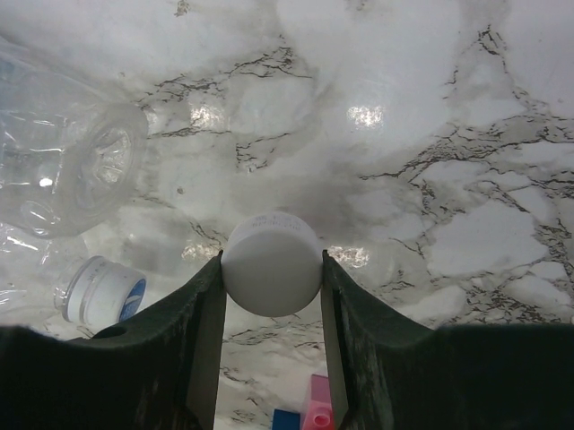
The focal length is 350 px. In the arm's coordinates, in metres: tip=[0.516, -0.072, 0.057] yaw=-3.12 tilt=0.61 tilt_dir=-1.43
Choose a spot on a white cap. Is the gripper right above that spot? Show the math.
White cap: at (272, 260)
Where the gripper would land: (275, 263)
Error right in the picture ≈ 0.000 m
Error up in the picture ≈ 0.007 m
Picture right, in the arm's axes = (cos(yaw), sin(yaw)) = (cos(-3.12), sin(-3.12)) = (-1.000, -0.022)
Picture up, in the arm's axes = (-sin(yaw), cos(yaw)) = (0.022, -1.000)
Move = error right · picture right + error up · picture up = 0.000 · (-1.000, -0.022) + 0.007 · (0.022, -1.000) = (0.000, -0.007) m
Goal = tip + move = (0.516, -0.072) + (0.000, -0.007) = (0.516, -0.079) m
Distance to move = √(0.000² + (-0.007)²) = 0.007 m
Lined up (within 0.02 m)? 0.007 < 0.02, so yes
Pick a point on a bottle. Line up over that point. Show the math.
Bottle: at (73, 139)
Where the gripper would land: (275, 263)
Error right in the picture ≈ -0.072 m
Error up in the picture ≈ 0.053 m
Picture right, in the arm's axes = (cos(yaw), sin(yaw)) = (cos(-3.12), sin(-3.12)) = (-1.000, -0.022)
Picture up, in the arm's axes = (-sin(yaw), cos(yaw)) = (0.022, -1.000)
Move = error right · picture right + error up · picture up = -0.072 · (-1.000, -0.022) + 0.053 · (0.022, -1.000) = (0.073, -0.051) m
Goal = tip + move = (0.516, -0.072) + (0.073, -0.051) = (0.589, -0.123) m
Distance to move = √(0.073² + (-0.051)²) = 0.089 m
Lined up before moving (within 0.02 m)? 0.089 ≥ 0.02, so no
